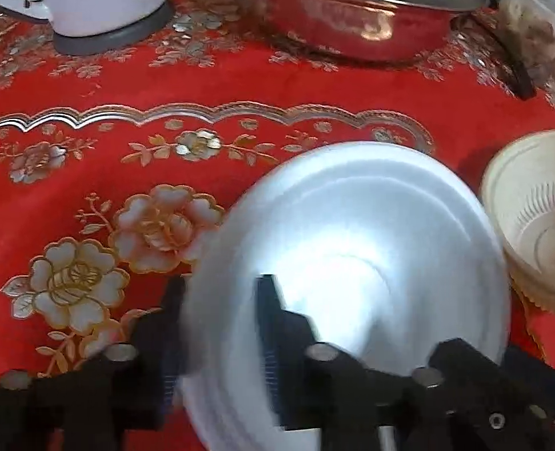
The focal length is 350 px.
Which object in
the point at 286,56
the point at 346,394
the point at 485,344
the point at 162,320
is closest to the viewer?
the point at 346,394

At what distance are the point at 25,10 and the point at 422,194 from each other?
34.9cm

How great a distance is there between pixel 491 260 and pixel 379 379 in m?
0.088

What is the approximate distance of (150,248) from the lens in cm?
18.1

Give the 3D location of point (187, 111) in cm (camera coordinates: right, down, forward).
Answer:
(-6.3, -8.1, 23.4)

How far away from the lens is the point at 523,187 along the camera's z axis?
197 mm

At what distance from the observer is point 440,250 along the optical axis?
14.2 cm

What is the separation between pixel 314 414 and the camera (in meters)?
0.070

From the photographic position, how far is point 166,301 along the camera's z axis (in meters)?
0.102

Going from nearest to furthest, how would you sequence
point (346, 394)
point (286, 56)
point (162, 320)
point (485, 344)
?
point (346, 394), point (162, 320), point (485, 344), point (286, 56)

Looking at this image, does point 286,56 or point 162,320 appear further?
point 286,56

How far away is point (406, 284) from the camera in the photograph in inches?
5.89

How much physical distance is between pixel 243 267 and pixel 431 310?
92mm

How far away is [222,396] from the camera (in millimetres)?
95

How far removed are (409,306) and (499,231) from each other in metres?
0.065

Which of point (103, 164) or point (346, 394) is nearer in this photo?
point (346, 394)

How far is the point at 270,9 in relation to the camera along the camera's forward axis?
0.242 metres

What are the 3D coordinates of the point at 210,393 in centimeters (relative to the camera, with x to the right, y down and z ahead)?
(-1.8, 4.9, 9.3)

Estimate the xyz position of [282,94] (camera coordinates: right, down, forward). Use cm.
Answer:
(0.6, -9.6, 24.9)

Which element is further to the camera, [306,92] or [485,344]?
[306,92]

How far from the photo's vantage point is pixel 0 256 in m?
0.167

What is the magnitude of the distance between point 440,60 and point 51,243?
0.361 meters

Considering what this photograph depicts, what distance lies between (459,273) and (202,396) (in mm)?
114
